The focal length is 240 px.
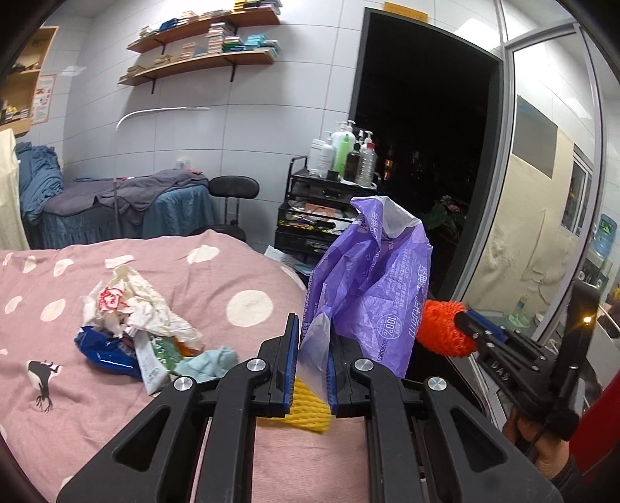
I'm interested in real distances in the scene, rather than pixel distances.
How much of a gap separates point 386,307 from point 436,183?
3.004 meters

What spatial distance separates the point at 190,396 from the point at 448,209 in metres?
2.591

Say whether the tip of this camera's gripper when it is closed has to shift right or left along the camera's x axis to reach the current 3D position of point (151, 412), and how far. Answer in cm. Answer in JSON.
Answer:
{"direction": "left", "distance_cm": 4.6}

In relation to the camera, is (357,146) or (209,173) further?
(209,173)

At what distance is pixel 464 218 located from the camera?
2007mm

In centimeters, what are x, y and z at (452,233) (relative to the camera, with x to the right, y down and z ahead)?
(136.5, -25.3, 199.7)

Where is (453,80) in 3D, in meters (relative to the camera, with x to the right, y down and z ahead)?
(1.366, -1.723, 1.473)

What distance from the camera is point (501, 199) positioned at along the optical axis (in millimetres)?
1179

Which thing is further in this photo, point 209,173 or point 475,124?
point 475,124

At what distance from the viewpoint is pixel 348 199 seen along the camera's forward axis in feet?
2.930

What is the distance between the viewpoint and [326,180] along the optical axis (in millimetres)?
881

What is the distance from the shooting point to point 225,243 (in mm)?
483

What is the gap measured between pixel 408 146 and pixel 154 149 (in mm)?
2641

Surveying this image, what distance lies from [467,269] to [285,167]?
141.1cm

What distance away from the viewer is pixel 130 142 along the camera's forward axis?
130.7cm

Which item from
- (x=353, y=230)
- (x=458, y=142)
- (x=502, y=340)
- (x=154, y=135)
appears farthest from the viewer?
(x=458, y=142)

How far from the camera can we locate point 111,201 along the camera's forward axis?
735 millimetres

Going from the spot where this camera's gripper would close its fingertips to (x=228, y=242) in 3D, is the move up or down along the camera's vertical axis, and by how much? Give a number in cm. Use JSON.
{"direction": "up", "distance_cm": 7.3}

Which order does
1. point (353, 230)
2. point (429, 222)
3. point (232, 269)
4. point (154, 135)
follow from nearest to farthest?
point (353, 230) → point (232, 269) → point (154, 135) → point (429, 222)

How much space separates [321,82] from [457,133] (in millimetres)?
2086

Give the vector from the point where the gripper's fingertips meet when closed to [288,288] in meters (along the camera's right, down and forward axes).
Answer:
(-0.038, 0.013, 0.271)

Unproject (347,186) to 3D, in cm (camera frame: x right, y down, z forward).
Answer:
(13.7, -28.1, 87.4)

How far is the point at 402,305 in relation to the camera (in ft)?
0.370

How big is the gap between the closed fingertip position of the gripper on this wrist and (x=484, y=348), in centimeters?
14.5

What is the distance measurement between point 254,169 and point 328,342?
1.436 meters

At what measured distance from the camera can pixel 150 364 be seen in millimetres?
197
